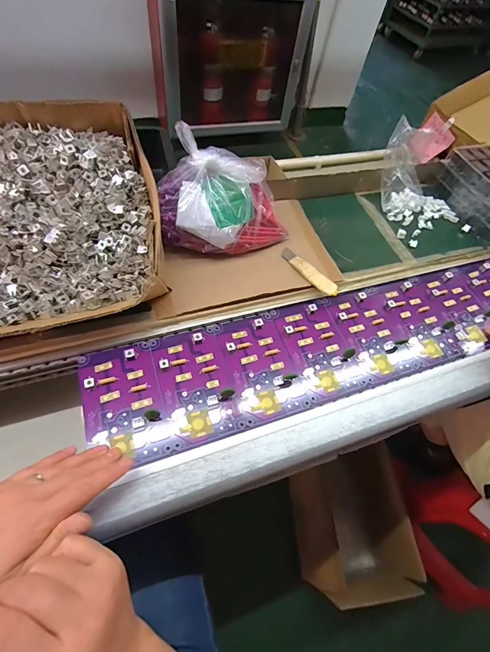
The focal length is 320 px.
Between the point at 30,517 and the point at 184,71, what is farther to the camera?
the point at 184,71

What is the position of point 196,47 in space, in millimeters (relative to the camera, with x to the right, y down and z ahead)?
(-228, -1312, 1520)

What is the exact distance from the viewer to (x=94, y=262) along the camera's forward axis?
37.9cm

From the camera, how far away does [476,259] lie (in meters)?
0.56

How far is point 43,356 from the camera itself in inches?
14.97

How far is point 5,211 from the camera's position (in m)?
0.38

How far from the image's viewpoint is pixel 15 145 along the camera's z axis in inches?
15.36

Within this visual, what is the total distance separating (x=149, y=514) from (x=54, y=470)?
0.315ft

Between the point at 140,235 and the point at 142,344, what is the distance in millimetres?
136

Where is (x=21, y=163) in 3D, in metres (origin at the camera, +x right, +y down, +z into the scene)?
(-0.263, -0.192, 0.380)

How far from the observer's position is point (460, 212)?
23.69 inches

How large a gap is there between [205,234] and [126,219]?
10.1 cm

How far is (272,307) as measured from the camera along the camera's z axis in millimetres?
452

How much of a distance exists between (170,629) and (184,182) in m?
0.57

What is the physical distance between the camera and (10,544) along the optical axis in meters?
0.23

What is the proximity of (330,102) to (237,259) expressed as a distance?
2.31 meters

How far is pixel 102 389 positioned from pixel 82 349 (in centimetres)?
6.0

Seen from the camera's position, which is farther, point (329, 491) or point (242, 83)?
point (242, 83)

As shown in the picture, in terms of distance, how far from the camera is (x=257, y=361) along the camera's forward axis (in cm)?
41.0

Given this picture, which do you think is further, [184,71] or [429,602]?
[184,71]

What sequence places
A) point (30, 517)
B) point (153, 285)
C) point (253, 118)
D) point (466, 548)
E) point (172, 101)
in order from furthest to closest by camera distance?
point (253, 118)
point (172, 101)
point (466, 548)
point (153, 285)
point (30, 517)

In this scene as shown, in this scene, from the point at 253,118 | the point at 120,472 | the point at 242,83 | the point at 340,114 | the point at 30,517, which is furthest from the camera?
the point at 340,114

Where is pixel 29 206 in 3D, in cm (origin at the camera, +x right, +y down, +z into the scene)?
(-25.5, -14.2, 38.2)
